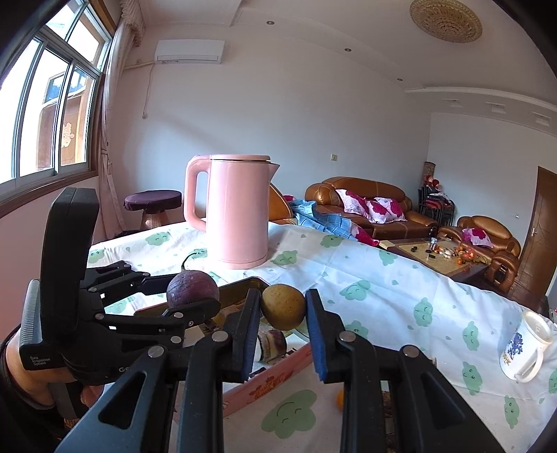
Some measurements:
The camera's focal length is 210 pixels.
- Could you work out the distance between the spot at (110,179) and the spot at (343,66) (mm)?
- As the crow flies, the spot at (110,179) to the spot at (343,66) is 3385mm.
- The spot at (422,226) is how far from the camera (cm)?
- The distance from the camera to the spot at (422,226) is 266.5cm.
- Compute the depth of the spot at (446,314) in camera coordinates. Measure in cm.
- From the lens, the spot at (446,314) is about 29.8cm away.
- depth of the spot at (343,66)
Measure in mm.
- The spot at (343,66) sits 2296mm from the camera.
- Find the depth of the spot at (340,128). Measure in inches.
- Looking through the camera, the spot at (340,128) is about 105.3in away.
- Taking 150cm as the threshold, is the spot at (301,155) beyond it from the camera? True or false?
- True.
